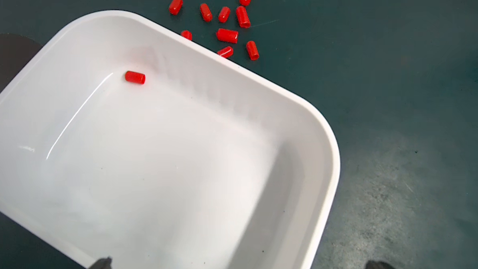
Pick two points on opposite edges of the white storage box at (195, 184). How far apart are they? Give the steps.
True size ≈ 24.2 cm
Endpoints: (18, 74), (312, 257)
Size in pixels = √((312 - 18)² + (257 - 74)²) = 346 px
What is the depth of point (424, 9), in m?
0.346
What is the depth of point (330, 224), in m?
0.242
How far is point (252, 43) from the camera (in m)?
0.295
